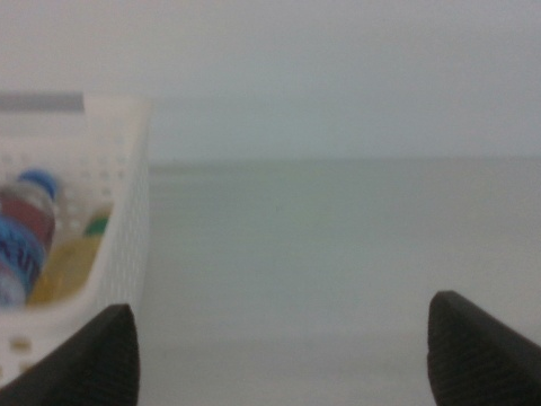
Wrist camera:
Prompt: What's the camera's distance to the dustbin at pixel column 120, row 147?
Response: 16.8in.

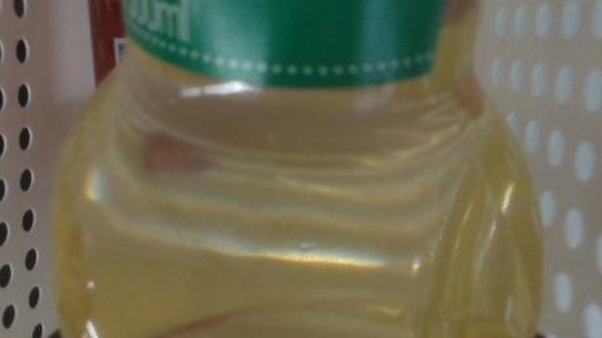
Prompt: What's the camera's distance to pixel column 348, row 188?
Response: 8.3in.

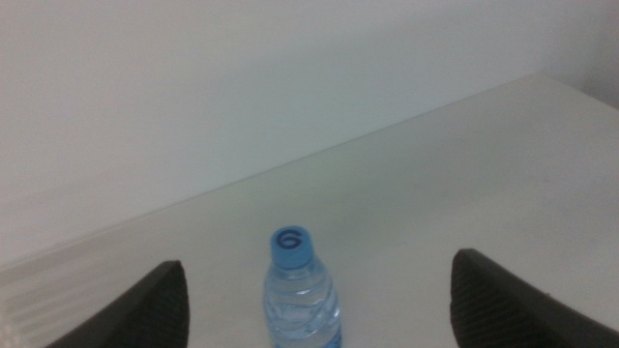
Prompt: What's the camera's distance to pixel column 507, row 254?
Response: 20.2in.

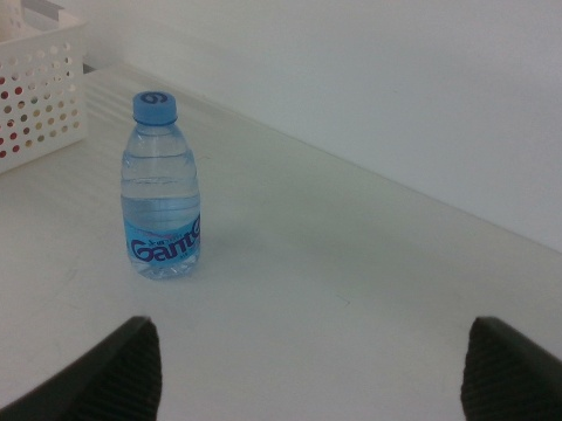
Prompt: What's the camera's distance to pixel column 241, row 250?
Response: 20.6in.

